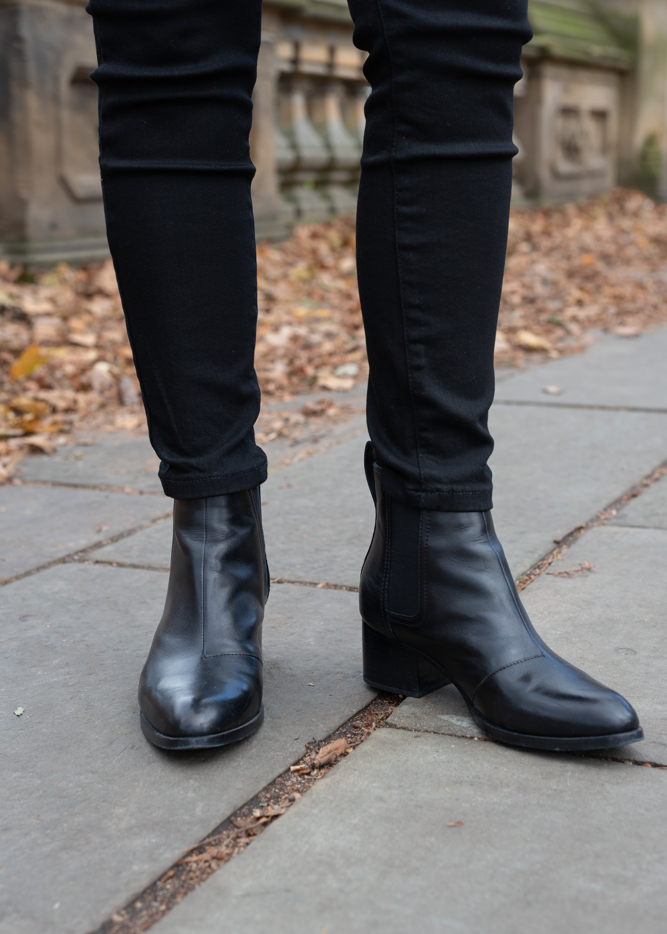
(1) Tell me the distance between the camera and the boot toe cap @ (554, 702). Give it in m.
Solution: 1.14
(2) Is the gap between the camera and the boot sole @ (432, 676) smaller than 0.6 meters? (Y/N)
Solution: N
(3) What's the camera depth reading for the carved stone baluster @ (305, 156) in m?
Solution: 4.69
(4) How far is the boot toe cap @ (554, 702) located from the carved stone baluster @ (305, 156) in m?
Solution: 3.71
(5) How far does the spot at (659, 531) lie from the point of view of this shot in m?
Solution: 1.60
(6) Report the depth value at the black leather ankle boot @ (471, 633). Give it in m.
Solution: 1.19
(7) What distance is the spot at (405, 11) from the camera at in m?
Solution: 1.13
